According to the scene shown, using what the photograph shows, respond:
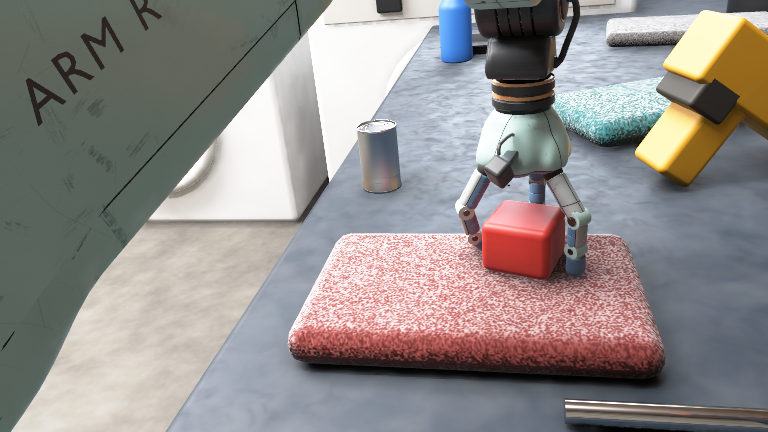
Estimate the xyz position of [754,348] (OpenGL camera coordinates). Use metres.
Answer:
(0.333, -0.119, -0.552)

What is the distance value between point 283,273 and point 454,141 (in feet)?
1.64

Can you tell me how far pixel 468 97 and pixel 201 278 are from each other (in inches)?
59.99

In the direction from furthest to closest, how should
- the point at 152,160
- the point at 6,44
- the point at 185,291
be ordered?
1. the point at 185,291
2. the point at 152,160
3. the point at 6,44

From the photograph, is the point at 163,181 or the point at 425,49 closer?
the point at 163,181

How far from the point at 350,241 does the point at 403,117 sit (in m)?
0.62

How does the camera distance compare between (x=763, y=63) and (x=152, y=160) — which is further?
(x=763, y=63)

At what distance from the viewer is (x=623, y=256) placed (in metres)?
0.64

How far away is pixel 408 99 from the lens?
142.3 cm

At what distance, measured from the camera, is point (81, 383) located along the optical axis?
1947 millimetres

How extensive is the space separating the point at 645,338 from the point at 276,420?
32.1cm

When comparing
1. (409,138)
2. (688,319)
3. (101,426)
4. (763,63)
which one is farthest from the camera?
(101,426)

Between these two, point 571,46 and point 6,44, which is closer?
point 6,44

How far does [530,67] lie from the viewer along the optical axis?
0.55 metres

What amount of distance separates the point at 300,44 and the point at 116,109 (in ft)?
9.51

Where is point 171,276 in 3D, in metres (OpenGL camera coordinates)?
(-0.871, -0.248, -2.518)

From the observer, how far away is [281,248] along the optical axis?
8.695 ft

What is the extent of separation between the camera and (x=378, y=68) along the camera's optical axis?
2.46 m

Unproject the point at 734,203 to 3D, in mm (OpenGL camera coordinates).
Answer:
(460, 16, -807)

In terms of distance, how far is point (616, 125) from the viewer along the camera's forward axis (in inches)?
39.40

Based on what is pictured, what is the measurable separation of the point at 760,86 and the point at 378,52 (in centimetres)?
178.7

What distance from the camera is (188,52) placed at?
0.15 meters

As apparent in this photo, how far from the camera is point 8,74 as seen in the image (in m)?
0.11
